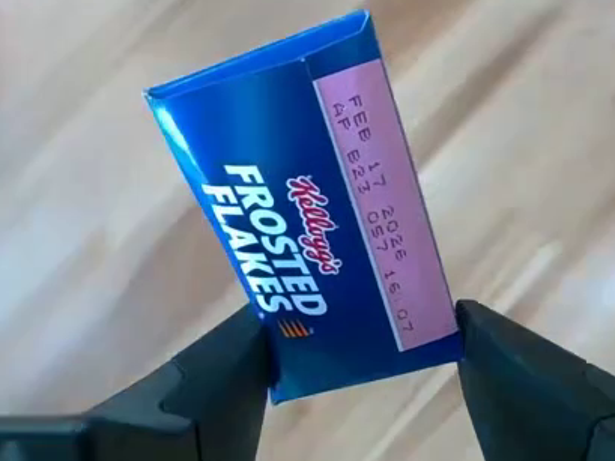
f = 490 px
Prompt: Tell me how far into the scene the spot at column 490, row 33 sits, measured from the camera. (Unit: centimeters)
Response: 27.4

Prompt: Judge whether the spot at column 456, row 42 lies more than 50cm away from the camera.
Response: No

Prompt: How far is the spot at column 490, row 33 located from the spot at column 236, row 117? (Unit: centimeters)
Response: 24.2

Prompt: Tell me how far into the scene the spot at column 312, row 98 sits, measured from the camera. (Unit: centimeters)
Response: 8.2

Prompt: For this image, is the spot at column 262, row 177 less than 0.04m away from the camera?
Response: No

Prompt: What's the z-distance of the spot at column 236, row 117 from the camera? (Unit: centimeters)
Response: 8.3

